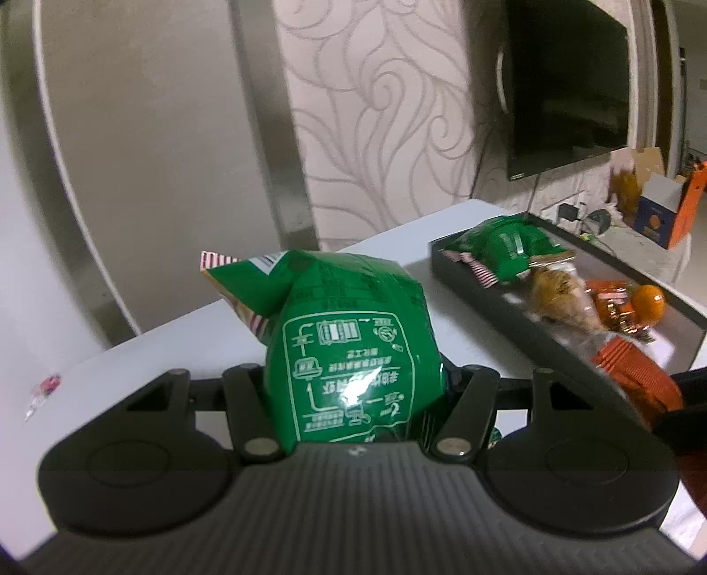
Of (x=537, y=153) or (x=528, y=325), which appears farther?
(x=537, y=153)

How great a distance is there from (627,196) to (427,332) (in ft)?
5.490

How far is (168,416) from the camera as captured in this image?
6.5 cm

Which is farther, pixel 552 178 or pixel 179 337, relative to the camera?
pixel 552 178

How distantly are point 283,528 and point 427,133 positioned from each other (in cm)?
65.4

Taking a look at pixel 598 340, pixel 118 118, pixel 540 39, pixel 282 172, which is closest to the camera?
pixel 598 340

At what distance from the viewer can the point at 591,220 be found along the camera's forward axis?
107.8 cm

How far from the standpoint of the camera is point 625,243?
3.252 feet

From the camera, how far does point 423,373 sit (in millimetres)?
92

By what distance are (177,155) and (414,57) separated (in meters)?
0.444

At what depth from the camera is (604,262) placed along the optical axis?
307 mm

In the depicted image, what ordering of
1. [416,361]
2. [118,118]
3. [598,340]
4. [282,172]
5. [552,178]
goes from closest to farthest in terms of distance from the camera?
1. [416,361]
2. [598,340]
3. [118,118]
4. [282,172]
5. [552,178]

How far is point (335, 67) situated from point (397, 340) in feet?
1.663

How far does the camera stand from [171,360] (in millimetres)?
308

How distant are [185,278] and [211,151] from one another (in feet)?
0.613

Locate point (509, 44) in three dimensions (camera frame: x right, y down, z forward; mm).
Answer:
(300, -455, 491)

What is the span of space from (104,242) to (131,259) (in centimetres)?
5.0

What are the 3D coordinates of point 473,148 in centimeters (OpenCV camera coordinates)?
(25.5, -27.5, 66.6)

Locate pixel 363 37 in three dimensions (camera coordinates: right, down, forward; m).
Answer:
(0.006, -0.395, 0.452)

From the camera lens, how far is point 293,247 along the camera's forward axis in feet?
1.624

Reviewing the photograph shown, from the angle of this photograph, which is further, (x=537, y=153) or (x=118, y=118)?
(x=537, y=153)

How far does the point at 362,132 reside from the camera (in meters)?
0.532

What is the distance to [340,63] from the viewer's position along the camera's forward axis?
18.02 inches
